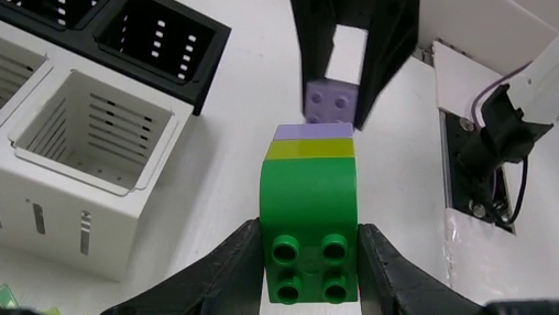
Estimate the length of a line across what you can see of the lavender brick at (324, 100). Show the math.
Physical size ≈ 3.3 cm
Opposite edges: (305, 99), (355, 104)
Size in pixels = sqrt((355 - 305)^2 + (104 - 99)^2) = 50 px
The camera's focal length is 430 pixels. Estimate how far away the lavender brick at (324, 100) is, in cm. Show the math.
Depth = focal length * physical size / size in pixels = 430 * 3.3 / 50 = 28.4 cm
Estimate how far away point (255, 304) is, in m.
0.13
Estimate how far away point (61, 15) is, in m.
0.40
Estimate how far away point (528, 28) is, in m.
0.82
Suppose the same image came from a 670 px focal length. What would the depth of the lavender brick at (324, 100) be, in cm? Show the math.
Depth = focal length * physical size / size in pixels = 670 * 3.3 / 50 = 44.2 cm
